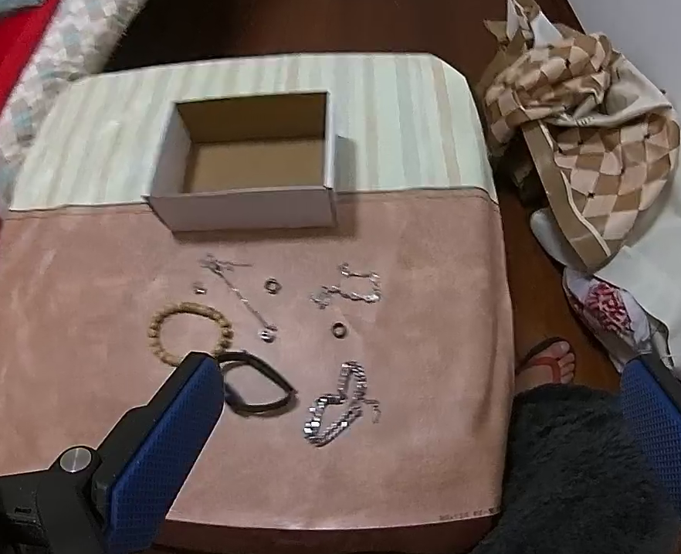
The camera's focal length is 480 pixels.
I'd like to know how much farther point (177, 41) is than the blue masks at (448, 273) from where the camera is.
Not visible.
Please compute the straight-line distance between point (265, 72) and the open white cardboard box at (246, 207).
22.6 cm.
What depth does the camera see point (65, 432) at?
40.6 cm.
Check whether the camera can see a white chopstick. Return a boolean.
False
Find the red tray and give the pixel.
No red tray in this image.
